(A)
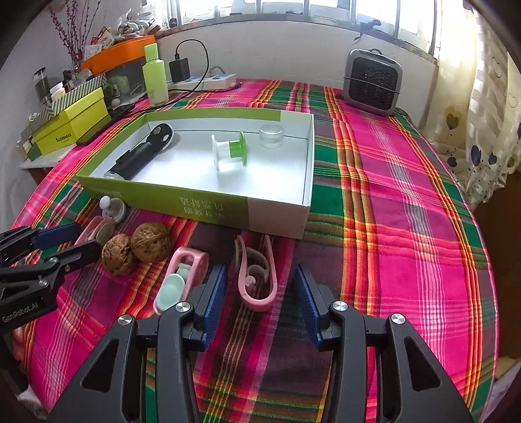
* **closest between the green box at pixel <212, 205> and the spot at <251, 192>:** The green box at pixel <212, 205>.
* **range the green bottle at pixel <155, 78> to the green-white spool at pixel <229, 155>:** 34 centimetres.
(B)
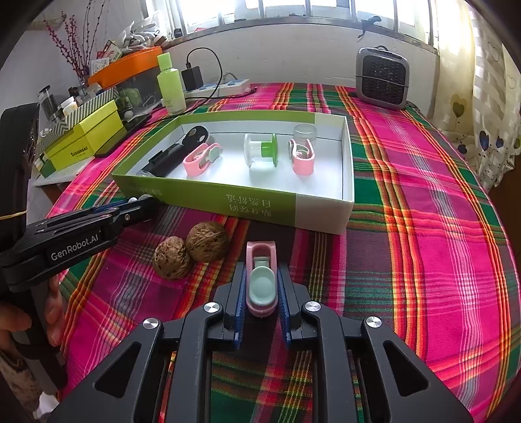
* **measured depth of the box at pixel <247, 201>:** 14 centimetres.
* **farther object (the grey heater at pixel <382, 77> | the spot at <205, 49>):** The spot at <205, 49>.
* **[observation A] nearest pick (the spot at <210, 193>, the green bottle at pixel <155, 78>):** The spot at <210, 193>.
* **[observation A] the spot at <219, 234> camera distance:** 15 centimetres.
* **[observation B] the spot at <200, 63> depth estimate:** 51 centimetres.
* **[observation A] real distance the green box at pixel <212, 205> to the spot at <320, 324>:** 10 centimetres.
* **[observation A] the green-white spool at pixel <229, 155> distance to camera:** 18 centimetres.
